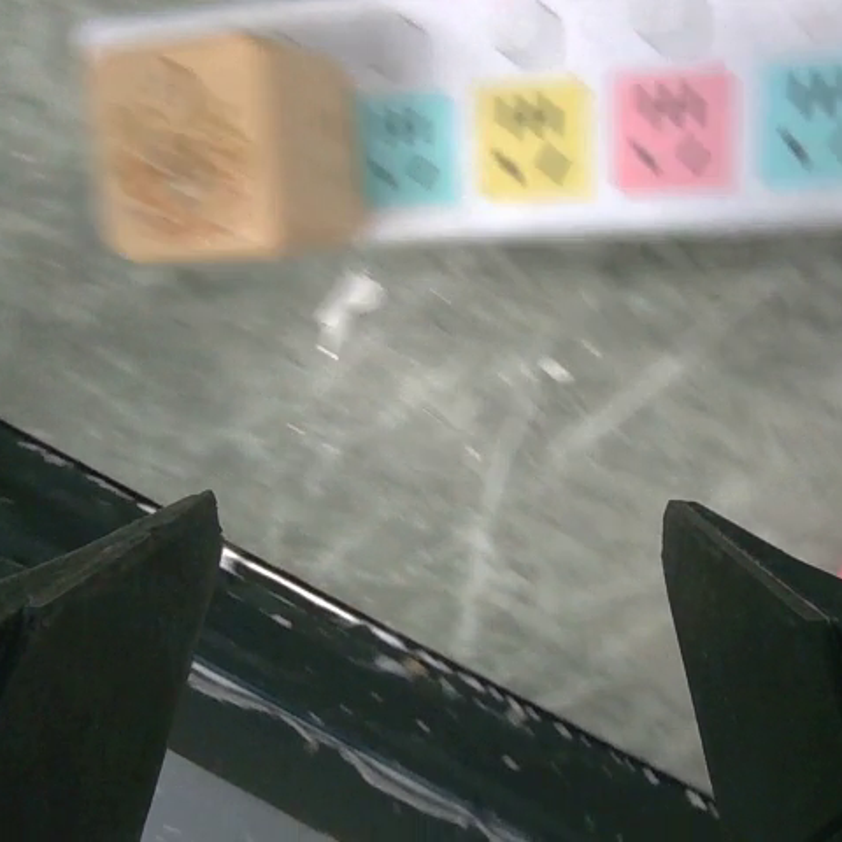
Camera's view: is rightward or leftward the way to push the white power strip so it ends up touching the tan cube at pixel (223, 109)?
leftward
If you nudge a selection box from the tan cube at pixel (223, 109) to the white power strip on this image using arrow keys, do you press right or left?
right
